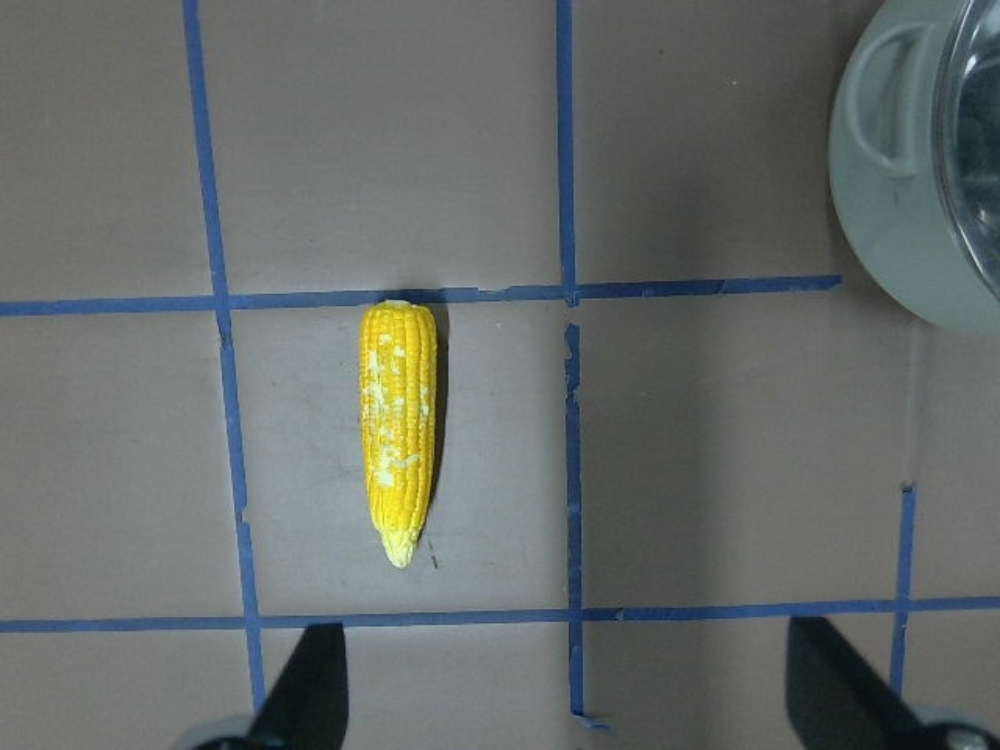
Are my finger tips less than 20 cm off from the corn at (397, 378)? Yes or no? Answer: No.
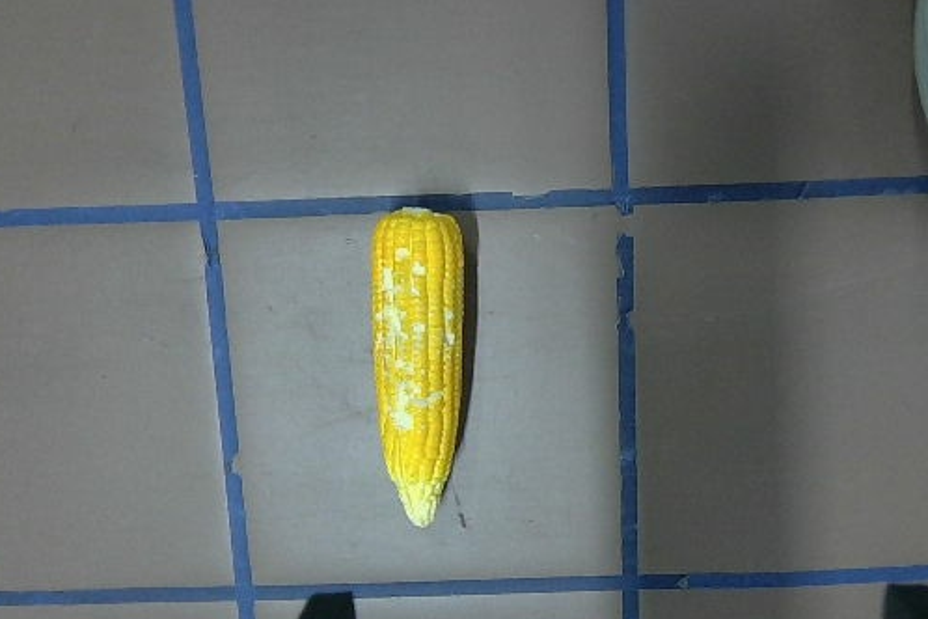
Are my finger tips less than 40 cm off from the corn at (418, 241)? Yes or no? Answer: Yes.
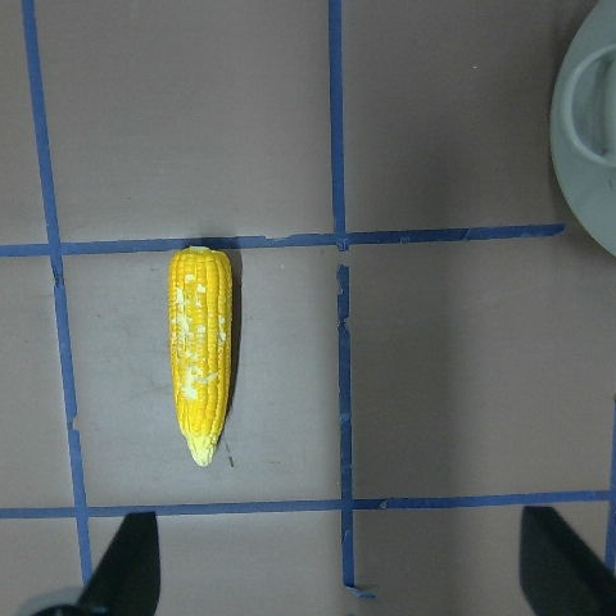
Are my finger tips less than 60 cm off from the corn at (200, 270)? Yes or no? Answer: Yes.
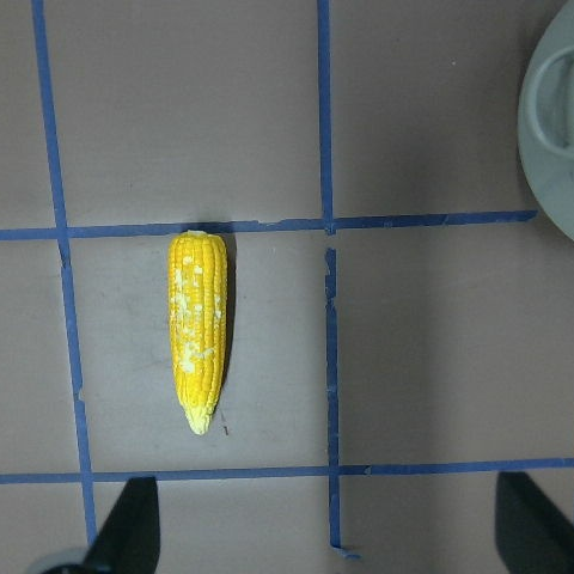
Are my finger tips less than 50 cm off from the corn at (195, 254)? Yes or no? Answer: Yes.
